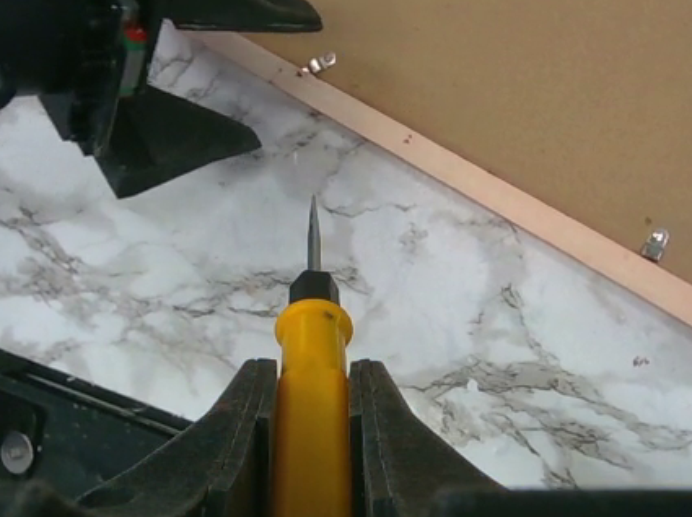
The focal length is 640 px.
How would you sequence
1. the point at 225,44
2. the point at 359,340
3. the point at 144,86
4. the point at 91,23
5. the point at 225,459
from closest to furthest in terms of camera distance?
the point at 225,459, the point at 91,23, the point at 144,86, the point at 359,340, the point at 225,44

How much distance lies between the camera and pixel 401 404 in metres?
0.11

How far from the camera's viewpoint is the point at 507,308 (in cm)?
33.1

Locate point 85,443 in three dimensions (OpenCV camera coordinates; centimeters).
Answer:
(-17.8, 12.6, 42.8)

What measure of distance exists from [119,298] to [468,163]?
0.24 meters

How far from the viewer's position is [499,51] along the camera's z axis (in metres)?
0.33

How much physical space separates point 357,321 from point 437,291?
49mm

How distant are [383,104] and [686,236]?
166 mm

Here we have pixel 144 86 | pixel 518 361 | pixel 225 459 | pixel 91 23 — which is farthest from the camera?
pixel 518 361

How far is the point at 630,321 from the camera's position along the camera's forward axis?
1.013 ft

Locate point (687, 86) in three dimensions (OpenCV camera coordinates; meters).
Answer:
(0.160, -0.080, 0.301)

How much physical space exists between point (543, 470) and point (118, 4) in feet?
0.93

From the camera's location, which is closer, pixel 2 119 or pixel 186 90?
pixel 186 90

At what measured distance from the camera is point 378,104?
0.35 meters

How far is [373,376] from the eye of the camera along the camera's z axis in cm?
12.7

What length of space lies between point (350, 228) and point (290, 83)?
0.09m

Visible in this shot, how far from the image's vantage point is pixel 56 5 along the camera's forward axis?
24.9 cm

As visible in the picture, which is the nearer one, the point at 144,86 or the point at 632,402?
the point at 144,86

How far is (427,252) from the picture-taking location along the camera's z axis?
1.142ft

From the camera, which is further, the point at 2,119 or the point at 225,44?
the point at 2,119

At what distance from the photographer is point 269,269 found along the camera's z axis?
38.3 centimetres

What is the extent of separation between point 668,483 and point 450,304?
136 millimetres

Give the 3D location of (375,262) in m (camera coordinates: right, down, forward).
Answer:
(0.016, 0.003, 0.358)
